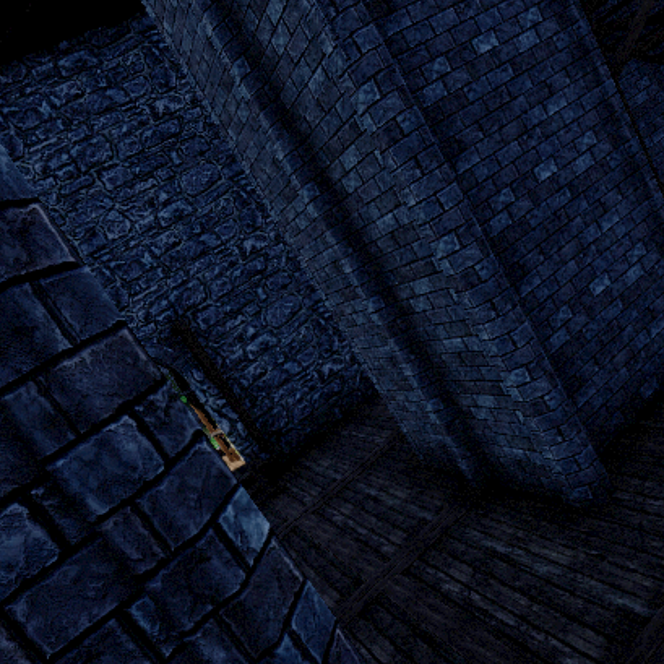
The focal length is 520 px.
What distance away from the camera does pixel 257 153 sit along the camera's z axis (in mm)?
6991

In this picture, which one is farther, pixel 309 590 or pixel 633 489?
pixel 633 489

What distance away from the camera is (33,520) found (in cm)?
117

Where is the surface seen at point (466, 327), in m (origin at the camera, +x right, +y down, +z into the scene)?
(1.38, -0.03, 5.40)

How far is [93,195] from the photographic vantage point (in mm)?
10923

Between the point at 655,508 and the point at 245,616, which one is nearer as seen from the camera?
the point at 245,616

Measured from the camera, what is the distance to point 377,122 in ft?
15.8

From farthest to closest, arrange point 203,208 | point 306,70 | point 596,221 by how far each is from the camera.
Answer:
1. point 203,208
2. point 596,221
3. point 306,70

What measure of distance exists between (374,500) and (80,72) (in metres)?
10.3

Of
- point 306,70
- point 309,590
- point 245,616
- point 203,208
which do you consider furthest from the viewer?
point 203,208

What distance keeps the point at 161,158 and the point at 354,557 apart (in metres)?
9.18

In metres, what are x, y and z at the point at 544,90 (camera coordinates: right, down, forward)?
(2.40, -2.71, 6.20)

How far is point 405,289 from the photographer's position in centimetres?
594

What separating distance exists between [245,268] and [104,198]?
3.23 meters

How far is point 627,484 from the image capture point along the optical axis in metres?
5.46

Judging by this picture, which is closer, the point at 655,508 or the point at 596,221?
the point at 655,508

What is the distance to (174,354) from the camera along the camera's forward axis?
11.2 meters

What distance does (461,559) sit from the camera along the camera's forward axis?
18.9 feet

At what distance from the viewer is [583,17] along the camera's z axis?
6.47 m

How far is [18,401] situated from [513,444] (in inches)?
220

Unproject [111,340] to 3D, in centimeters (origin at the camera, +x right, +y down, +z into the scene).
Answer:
(-58, 3, 135)

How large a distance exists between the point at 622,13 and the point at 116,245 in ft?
34.3

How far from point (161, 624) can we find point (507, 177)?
18.8 feet
